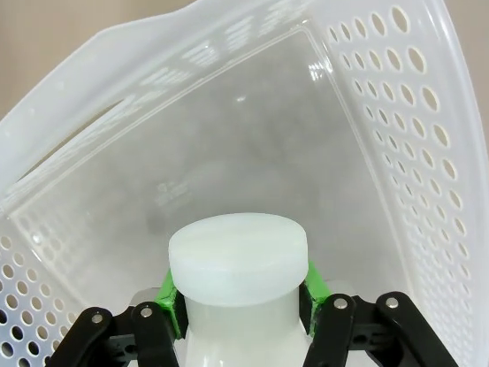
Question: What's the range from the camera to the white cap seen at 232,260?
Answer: 0.116 m.

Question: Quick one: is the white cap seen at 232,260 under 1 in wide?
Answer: No.

